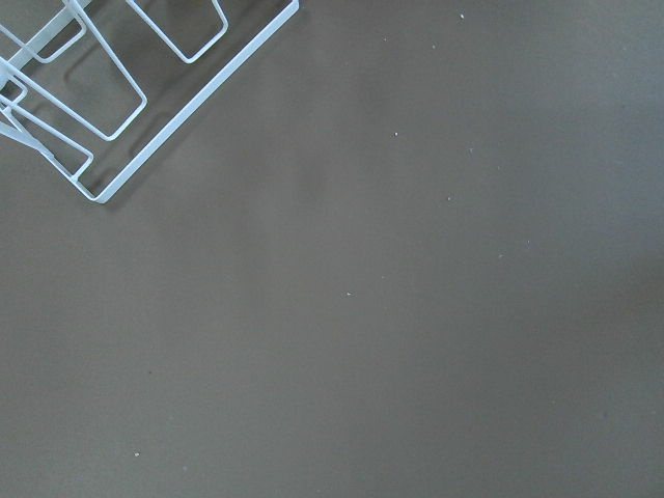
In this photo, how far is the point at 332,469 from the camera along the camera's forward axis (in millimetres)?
368

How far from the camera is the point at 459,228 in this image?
379 millimetres

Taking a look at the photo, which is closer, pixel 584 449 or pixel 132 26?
pixel 584 449

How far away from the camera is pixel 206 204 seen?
0.382 meters

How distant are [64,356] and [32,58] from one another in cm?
24.2

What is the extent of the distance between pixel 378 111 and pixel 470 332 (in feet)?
0.618

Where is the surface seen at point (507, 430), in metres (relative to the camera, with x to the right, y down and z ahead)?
(0.134, 0.136, 0.368)

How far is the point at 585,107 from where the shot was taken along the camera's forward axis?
38.4 cm

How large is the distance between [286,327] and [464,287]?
141 millimetres

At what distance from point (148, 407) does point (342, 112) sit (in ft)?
0.905

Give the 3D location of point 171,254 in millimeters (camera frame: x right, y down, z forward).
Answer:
(-126, 2, 380)

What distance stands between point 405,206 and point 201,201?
16.1cm

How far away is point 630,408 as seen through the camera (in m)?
0.368

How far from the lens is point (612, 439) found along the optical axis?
36.7 cm

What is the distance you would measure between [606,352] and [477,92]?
0.742 feet

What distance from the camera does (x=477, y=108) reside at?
0.385 meters

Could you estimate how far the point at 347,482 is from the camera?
36.7 centimetres

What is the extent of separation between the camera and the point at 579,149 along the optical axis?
0.382 meters

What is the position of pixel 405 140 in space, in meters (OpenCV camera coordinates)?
(0.058, -0.089, 0.384)
